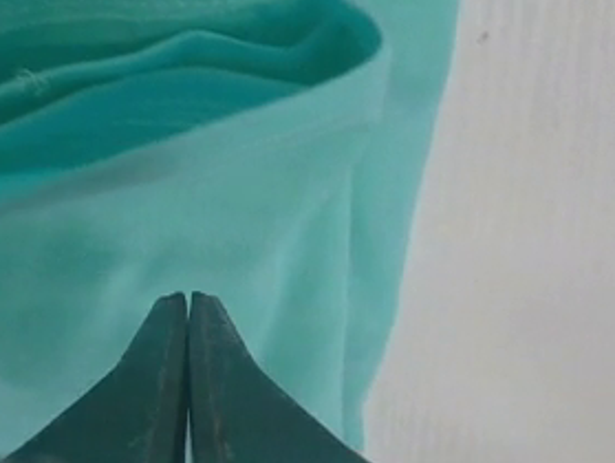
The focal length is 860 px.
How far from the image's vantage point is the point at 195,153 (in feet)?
0.562

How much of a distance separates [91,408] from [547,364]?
0.215 metres

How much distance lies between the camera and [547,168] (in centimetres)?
25.2

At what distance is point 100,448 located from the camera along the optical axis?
0.266ft

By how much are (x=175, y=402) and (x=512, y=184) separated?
17.2 centimetres

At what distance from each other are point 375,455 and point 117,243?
0.423 feet

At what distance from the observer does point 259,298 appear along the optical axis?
0.203 meters

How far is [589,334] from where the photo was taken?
11.12 inches

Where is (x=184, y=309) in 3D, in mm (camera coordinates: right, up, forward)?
(-20, -12, 136)

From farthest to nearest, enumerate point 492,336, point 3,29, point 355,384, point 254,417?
point 492,336, point 355,384, point 3,29, point 254,417

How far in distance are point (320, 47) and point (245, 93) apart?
19mm

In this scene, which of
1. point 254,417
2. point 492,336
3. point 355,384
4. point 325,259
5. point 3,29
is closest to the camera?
point 254,417

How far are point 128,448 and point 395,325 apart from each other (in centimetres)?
17.8

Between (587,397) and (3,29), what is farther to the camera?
(587,397)

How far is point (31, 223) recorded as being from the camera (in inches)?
6.66

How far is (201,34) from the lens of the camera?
0.557 feet

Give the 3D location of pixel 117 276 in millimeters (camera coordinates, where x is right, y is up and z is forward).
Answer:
(-41, -10, 184)

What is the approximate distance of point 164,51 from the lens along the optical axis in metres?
0.167

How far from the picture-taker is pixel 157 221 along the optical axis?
0.179 m

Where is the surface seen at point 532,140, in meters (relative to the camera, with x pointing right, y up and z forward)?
(0.061, 0.025, 0.246)

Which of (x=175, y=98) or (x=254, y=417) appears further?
(x=175, y=98)

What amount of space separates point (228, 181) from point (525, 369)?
0.460 ft

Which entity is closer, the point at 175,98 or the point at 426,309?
the point at 175,98
